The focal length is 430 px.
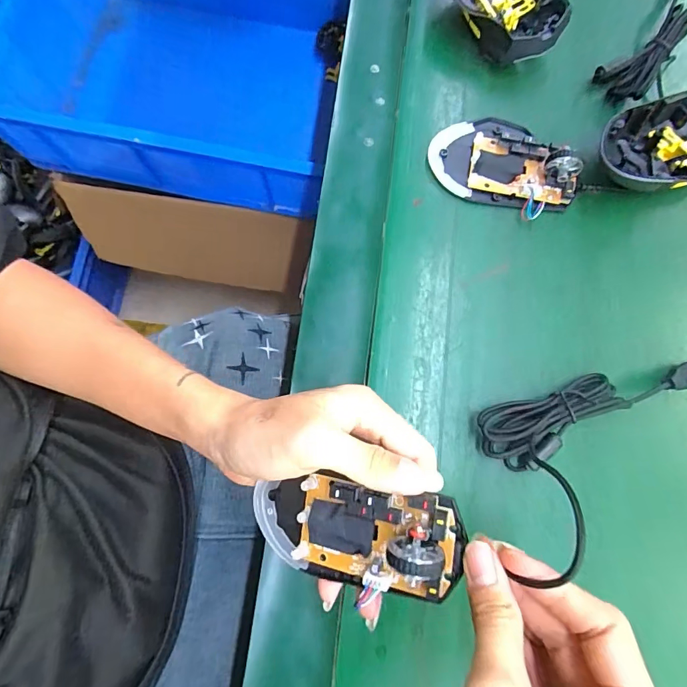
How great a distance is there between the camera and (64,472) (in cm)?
29.0

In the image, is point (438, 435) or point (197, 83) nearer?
point (438, 435)

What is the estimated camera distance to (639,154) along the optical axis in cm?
31.1

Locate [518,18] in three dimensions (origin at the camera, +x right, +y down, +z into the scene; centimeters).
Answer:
(14.1, -26.2, 33.2)

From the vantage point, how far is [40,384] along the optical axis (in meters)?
0.299

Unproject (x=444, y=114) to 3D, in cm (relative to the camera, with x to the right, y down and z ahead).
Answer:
(8.0, -18.2, 33.2)

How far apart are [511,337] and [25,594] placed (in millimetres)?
335

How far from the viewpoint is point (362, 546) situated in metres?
0.219

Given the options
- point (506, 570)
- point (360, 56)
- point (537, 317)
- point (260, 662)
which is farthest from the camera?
point (360, 56)

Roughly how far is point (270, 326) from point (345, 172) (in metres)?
0.166

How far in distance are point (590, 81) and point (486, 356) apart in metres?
0.251

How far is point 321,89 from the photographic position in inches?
28.52

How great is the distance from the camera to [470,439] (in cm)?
28.5

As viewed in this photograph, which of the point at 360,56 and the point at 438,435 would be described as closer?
the point at 438,435

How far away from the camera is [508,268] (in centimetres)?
31.0

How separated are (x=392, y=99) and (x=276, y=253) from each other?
518 mm

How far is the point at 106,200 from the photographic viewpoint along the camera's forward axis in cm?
76.5

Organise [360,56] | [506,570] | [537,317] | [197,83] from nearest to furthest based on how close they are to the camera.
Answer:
[506,570] < [537,317] < [360,56] < [197,83]

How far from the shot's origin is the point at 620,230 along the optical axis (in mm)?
320

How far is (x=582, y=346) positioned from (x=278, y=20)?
0.813m

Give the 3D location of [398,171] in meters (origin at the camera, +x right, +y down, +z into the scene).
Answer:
(0.043, -0.134, 0.328)

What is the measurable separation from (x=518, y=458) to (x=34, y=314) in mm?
320

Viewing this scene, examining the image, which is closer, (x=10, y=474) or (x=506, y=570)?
(x=506, y=570)
